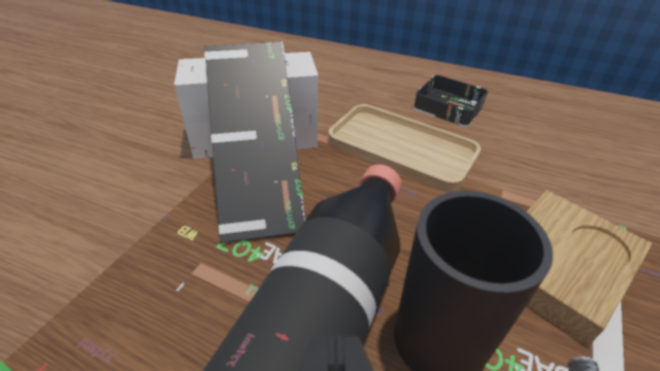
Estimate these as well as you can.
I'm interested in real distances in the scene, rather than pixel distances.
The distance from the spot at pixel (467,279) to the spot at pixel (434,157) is 9.3 inches.
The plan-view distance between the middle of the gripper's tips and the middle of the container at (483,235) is 3.6 inches.
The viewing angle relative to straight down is 48 degrees.
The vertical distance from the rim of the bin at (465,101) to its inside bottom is 0.7 inches.
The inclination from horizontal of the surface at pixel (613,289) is 0 degrees.
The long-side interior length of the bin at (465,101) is 2.5 inches.
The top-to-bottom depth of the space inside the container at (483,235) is 3.8 inches.
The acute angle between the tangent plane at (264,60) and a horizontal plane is 35 degrees.
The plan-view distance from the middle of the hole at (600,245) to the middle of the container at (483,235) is 5.4 inches.
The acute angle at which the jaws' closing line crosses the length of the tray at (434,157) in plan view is 33 degrees.
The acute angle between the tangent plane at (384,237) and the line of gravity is 43 degrees.
